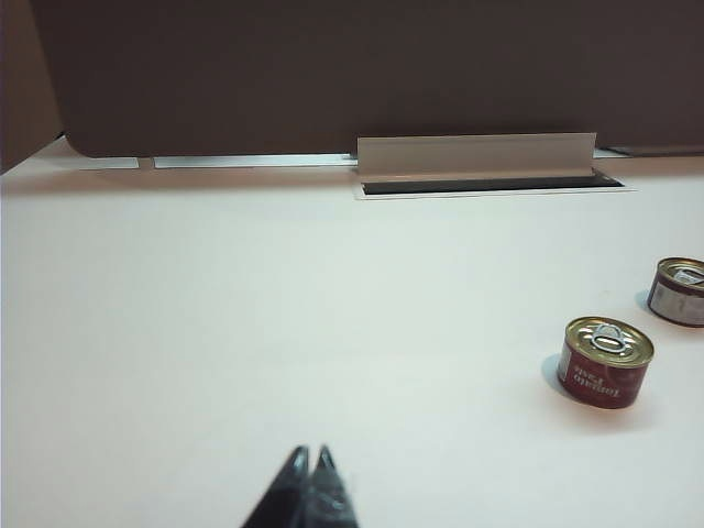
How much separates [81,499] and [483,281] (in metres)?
0.36

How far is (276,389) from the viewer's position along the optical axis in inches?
13.53

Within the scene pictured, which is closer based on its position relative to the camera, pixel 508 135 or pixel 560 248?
pixel 560 248

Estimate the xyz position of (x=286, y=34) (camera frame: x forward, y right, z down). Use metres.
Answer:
(0.684, -0.102, -0.315)

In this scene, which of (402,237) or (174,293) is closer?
(174,293)

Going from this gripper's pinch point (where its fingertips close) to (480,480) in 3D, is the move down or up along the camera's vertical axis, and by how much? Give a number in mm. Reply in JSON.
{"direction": "down", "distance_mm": 83}

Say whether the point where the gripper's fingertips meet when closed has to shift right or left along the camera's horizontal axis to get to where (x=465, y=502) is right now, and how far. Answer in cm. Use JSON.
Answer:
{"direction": "right", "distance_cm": 6.5}

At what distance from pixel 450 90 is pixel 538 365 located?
0.50 m

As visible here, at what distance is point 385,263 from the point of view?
1.666 ft

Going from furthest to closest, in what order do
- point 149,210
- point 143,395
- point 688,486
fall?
1. point 149,210
2. point 143,395
3. point 688,486

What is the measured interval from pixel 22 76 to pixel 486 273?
0.92 m

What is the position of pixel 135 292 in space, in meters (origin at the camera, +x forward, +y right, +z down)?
(0.456, -0.205, 0.024)

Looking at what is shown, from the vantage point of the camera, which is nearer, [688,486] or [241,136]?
[688,486]

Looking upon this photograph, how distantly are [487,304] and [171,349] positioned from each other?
0.870 feet

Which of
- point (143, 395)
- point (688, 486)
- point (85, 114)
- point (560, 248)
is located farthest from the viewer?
point (85, 114)

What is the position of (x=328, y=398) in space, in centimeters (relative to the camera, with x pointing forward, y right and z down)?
(33.7, -2.2, 9.0)

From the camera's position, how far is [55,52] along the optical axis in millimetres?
675

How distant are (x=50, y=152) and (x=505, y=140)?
29.56 inches

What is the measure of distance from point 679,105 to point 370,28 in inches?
19.82

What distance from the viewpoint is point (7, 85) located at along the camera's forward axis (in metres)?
0.94

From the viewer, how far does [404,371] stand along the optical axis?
14.25 inches

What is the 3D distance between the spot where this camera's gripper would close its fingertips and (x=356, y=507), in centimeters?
19.4

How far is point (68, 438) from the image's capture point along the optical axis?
0.31m

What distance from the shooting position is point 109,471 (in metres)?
0.28

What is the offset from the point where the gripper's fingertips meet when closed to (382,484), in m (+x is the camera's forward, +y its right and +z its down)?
(0.183, 0.021, 0.084)

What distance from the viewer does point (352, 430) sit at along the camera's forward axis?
31.3 cm

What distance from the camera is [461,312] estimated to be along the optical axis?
1.405 feet
